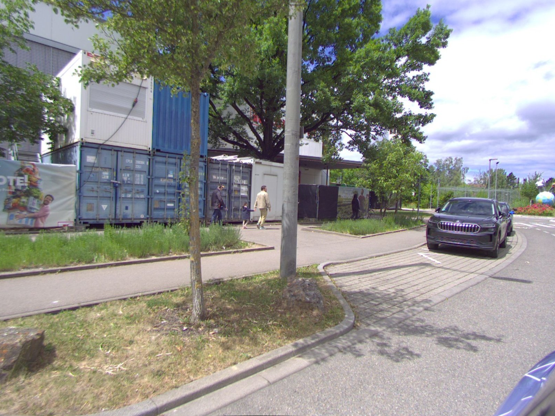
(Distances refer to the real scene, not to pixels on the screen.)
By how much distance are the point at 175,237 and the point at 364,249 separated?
5121mm

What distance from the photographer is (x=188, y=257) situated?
722 cm

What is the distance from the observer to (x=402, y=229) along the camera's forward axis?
50.2ft

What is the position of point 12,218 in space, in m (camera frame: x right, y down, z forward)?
(-7.57, 0.30, 9.45)

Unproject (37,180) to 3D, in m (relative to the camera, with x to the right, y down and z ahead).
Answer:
(-7.14, -0.78, 9.86)

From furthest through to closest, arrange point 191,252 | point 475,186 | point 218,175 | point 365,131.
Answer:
point 475,186, point 365,131, point 218,175, point 191,252

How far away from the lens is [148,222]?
1240 cm

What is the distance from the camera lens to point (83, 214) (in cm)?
1088

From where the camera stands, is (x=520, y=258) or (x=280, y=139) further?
(x=280, y=139)

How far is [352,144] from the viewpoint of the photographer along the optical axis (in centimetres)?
1983

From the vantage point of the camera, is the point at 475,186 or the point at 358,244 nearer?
the point at 358,244

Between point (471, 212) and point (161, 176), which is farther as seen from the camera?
point (161, 176)

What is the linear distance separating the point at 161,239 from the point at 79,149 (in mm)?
5408

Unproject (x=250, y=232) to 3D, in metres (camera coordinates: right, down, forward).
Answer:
(-0.97, 0.84, 12.21)

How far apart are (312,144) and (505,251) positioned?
28.6 m

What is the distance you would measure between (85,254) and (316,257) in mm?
4814

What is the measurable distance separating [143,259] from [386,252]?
246 inches

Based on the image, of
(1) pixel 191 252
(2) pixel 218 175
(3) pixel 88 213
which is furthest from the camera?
(2) pixel 218 175

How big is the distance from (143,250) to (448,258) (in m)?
7.56

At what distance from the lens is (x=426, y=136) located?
61.9ft

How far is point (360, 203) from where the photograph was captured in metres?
20.0

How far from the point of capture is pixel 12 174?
31.0 feet

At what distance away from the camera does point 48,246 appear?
6.23 m
